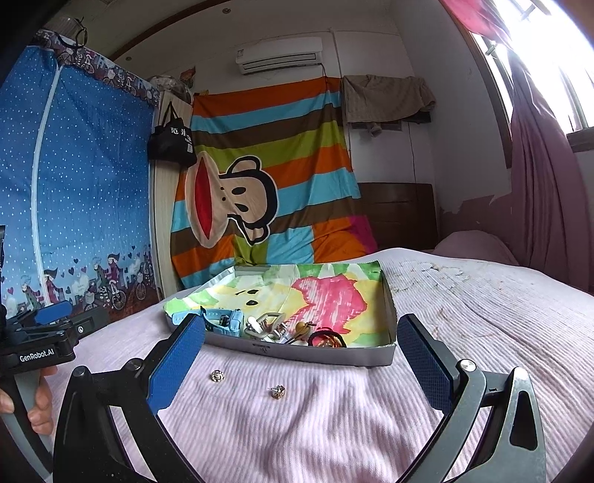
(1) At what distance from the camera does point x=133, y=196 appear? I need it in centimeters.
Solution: 93.5 cm.
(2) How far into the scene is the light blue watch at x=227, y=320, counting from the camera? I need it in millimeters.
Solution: 285 mm.
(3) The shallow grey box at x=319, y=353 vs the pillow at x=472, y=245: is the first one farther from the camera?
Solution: No.
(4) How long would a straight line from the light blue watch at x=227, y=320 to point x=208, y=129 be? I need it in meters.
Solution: 1.731 m.
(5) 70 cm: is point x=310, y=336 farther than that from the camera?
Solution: No.
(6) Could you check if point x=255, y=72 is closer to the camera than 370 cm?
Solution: Yes.
